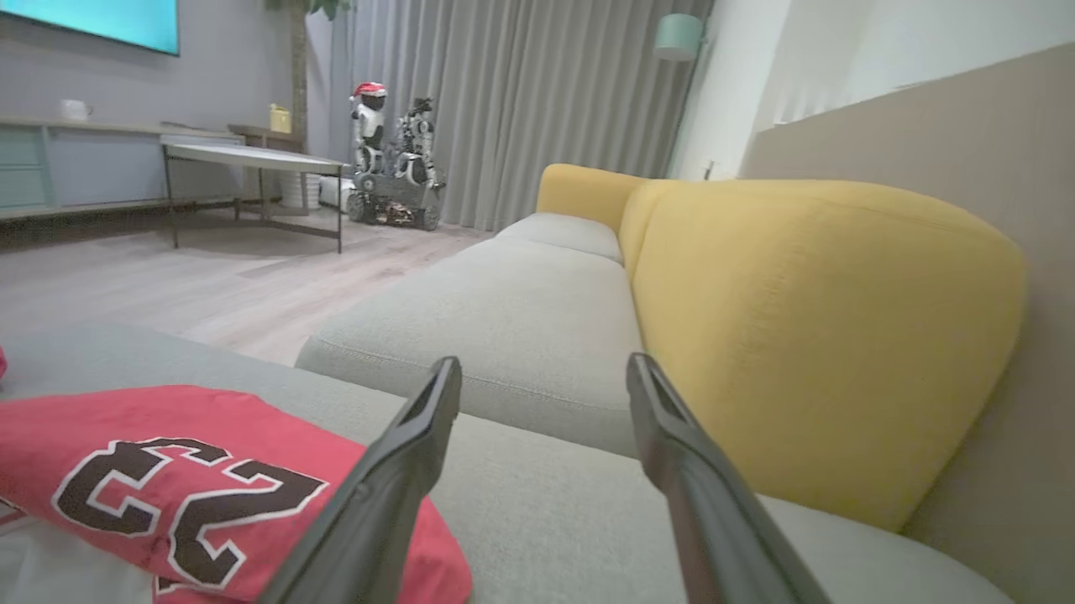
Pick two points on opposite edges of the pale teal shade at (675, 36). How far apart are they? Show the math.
Actual span ≈ 29.0 cm
Edge pixels: (656, 33), (700, 40)
Apparent span = sqrt((700 - 656)^2 + (40 - 33)^2) = 45 px
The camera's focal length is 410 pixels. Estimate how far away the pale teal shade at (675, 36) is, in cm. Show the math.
Distance from the camera = focal length * actual span / apparent span = 410 * 29.0 / 45 = 264.2 cm
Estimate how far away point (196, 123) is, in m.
2.432
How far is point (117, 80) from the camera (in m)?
1.957
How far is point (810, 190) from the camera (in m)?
0.479
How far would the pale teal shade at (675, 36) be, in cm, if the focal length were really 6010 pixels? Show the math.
Distance from the camera = focal length * actual span / apparent span = 6010 * 29.0 / 45 = 3873.1 cm
